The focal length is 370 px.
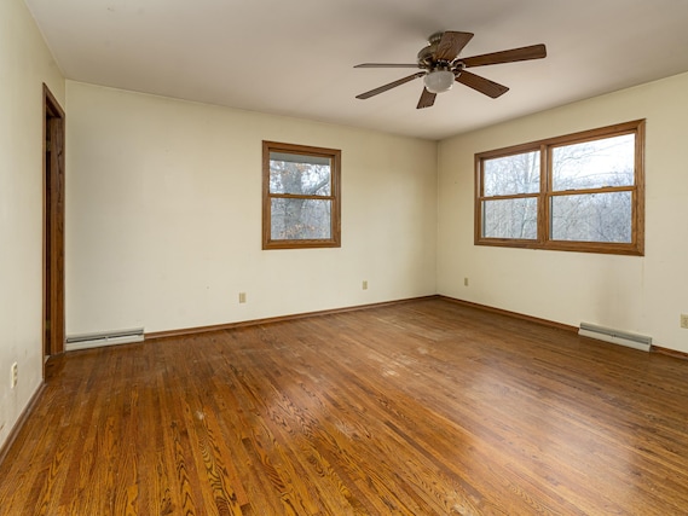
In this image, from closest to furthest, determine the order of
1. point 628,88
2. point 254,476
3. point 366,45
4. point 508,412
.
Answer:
point 254,476
point 508,412
point 366,45
point 628,88

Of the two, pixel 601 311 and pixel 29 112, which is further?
pixel 601 311

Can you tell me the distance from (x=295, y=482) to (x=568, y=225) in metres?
4.03

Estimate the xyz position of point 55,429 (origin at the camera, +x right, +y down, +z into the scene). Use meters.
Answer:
(-1.65, 0.98, 2.17)

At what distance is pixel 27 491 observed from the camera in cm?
166

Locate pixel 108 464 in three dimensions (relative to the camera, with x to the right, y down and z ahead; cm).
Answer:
(-115, 101, 183)

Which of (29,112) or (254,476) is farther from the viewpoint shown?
(29,112)

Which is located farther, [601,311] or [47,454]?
[601,311]

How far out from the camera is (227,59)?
3.06 m

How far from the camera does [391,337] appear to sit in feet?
12.9

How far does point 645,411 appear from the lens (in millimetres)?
2253

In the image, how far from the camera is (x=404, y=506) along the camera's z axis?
4.96ft

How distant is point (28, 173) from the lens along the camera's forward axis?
246cm

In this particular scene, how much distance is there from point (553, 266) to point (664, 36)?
245 centimetres

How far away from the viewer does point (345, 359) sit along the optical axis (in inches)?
129

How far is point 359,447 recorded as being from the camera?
1938 millimetres

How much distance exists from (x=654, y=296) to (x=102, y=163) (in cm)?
552

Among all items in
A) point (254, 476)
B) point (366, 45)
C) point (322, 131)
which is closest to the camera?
point (254, 476)

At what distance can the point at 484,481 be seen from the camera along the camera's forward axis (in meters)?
1.66

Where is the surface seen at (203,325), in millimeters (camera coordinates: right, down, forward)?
(-1578, 766, 4206)

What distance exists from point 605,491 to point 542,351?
202 centimetres

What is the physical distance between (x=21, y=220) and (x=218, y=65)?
74.0 inches

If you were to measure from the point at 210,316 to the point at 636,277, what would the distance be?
14.8ft
